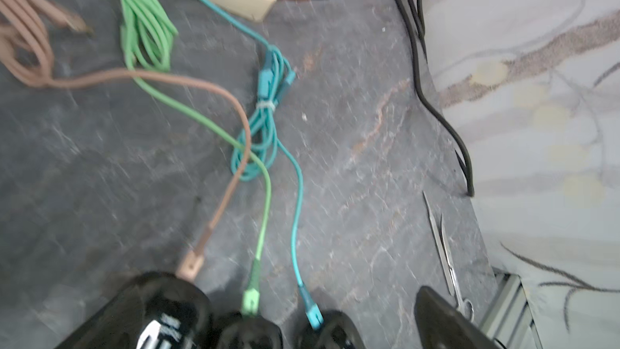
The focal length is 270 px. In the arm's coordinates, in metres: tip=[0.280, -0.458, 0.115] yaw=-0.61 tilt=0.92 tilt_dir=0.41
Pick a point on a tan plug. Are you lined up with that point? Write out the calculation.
Tan plug: at (192, 265)
Spot straight below the gripper: (195, 269)
Offset right in the image ≈ -0.008 m
Offset up in the image ≈ 0.004 m
Image right, in the arm's axes = (cos(yaw), sin(yaw)) = (cos(-0.61), sin(-0.61)) = (0.820, -0.573)
Image up, in the arm's axes = (-sin(yaw), cos(yaw)) = (0.573, 0.820)
Move = offset right × image right + offset up × image up = -0.008 × (0.820, -0.573) + 0.004 × (0.573, 0.820) = (-0.004, 0.008) m
New position = tip + move = (0.280, -0.458) + (-0.004, 0.008) = (0.276, -0.450) m
Distance to move = √((-0.004)² + 0.008²) = 0.009 m
Lined up (within 0.02 m)? 0.009 < 0.02, so yes
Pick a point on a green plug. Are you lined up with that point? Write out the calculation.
Green plug: at (252, 297)
Spot straight below the gripper: (195, 269)
Offset right in the image ≈ 0.032 m
Offset up in the image ≈ -0.016 m
Image right, in the arm's axes = (cos(yaw), sin(yaw)) = (cos(-0.61), sin(-0.61)) = (0.820, -0.573)
Image up, in the arm's axes = (-sin(yaw), cos(yaw)) = (0.573, 0.820)
Move = offset right × image right + offset up × image up = 0.032 × (0.820, -0.573) + (-0.016) × (0.573, 0.820) = (0.017, -0.031) m
New position = tip + move = (0.280, -0.458) + (0.017, -0.031) = (0.297, -0.489) m
Distance to move = √(0.017² + (-0.031)²) = 0.035 m
Lined up (within 0.02 m)? 0.035 ≥ 0.02, so no
